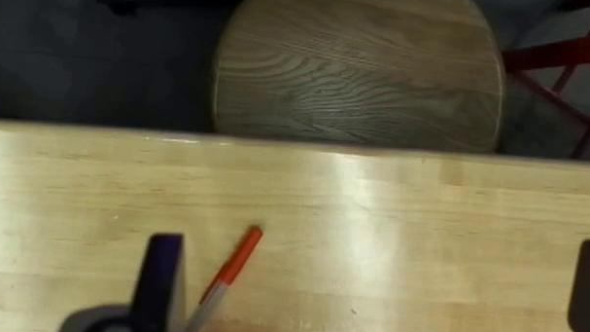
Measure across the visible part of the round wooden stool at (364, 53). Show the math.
Physical size ~ 31.5 cm
Edges: (218, 46), (499, 61)
Size in the image = sqrt((499 - 218)**2 + (61 - 46)**2) = 281 px
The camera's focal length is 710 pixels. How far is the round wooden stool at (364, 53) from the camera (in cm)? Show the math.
Distance from the camera = focal length * physical size / size in the image = 710 * 31.5 / 281 = 79.6 cm
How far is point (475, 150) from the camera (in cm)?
80.8
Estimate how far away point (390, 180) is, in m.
0.49
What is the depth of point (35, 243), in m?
0.49
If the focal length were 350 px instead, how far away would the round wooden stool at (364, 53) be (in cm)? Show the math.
Distance from the camera = focal length * physical size / size in the image = 350 * 31.5 / 281 = 39.2 cm
